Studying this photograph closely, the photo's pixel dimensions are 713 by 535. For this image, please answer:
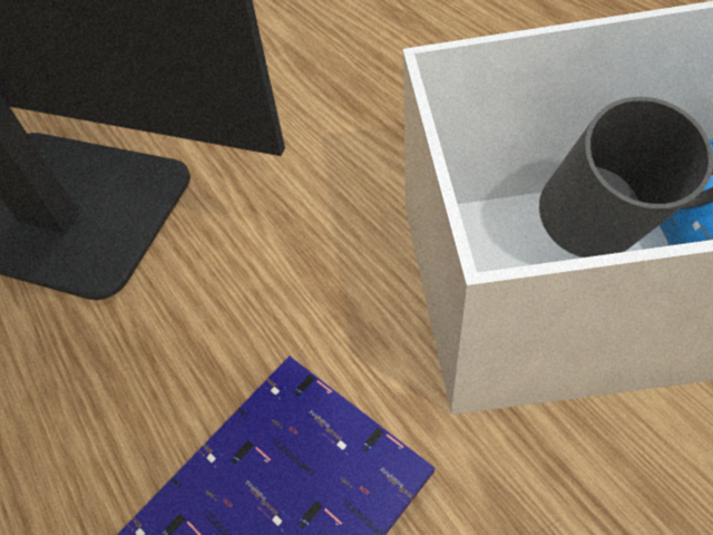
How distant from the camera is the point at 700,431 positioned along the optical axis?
0.450m

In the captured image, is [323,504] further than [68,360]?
No

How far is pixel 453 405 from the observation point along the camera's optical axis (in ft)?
1.491

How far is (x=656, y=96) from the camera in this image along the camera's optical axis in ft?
1.654

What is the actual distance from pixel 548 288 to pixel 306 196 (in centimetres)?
30.9

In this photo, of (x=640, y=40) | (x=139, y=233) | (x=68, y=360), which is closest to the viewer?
(x=640, y=40)

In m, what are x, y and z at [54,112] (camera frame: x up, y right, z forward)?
(0.120, -0.234, 0.480)

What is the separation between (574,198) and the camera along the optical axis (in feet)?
1.423

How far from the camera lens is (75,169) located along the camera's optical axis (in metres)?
0.633

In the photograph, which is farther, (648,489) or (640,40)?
(640,40)

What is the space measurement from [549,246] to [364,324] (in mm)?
170

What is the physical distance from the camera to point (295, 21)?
0.767m

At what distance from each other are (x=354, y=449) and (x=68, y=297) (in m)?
0.294

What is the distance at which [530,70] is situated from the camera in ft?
1.536

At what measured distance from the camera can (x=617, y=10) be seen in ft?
2.388

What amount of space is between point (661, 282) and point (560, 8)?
1.631 feet

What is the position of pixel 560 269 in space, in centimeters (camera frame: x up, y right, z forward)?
(-0.1, 10.4, 33.1)
